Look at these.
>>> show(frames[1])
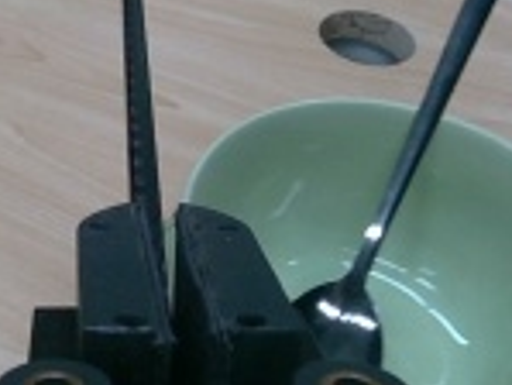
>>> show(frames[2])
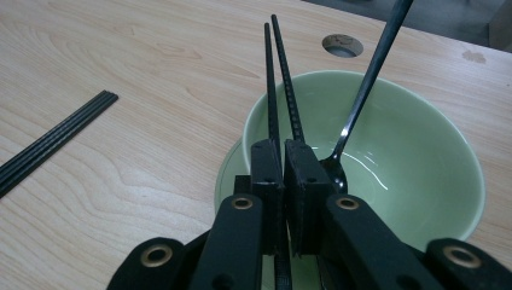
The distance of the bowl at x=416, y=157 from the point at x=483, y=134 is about 12.7 cm.
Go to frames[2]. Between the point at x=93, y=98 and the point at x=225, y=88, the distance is 12.4 cm.
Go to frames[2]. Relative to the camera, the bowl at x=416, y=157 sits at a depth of 16.4 cm.
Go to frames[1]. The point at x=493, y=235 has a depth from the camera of 25.7 cm.
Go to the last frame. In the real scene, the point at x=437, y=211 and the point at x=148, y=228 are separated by 17.6 cm, point to point.
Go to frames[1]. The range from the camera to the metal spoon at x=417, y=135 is 25.1 cm.
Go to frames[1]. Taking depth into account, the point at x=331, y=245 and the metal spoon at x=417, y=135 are 4.7 cm apart.
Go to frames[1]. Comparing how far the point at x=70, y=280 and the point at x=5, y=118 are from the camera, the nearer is the point at x=70, y=280.
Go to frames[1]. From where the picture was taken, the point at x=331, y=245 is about 27.1 cm away.
